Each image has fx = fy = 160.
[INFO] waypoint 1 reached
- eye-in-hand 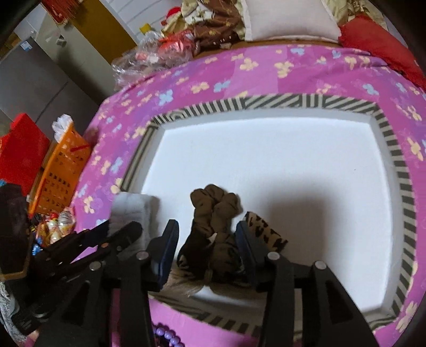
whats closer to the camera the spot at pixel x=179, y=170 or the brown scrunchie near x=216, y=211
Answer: The brown scrunchie near x=216, y=211.
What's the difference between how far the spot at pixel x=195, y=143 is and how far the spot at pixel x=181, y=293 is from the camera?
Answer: About 4.1 inches.
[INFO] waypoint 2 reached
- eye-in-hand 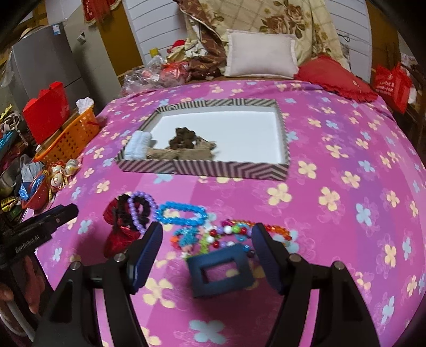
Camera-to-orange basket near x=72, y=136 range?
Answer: About 17.0 inches.
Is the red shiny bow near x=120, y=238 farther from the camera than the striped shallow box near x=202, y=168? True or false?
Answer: False.
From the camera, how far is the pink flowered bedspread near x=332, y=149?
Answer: About 9.7 inches.
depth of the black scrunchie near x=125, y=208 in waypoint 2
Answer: About 9.3 inches.
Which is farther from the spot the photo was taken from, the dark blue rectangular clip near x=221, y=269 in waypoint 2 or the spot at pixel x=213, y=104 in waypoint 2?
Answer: The spot at pixel x=213, y=104 in waypoint 2.
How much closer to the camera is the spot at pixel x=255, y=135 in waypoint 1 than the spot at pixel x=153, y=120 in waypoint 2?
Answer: 9.1 inches.
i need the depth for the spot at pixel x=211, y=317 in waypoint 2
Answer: About 5.3 inches.
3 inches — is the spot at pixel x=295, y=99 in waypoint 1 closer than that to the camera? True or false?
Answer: False.
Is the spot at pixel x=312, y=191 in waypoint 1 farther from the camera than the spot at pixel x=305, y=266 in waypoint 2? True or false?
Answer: True.
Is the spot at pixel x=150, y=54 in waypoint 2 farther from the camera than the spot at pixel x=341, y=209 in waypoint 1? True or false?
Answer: True.
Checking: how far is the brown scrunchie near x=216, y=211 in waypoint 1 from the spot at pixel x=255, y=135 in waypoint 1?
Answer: About 4.1 inches.
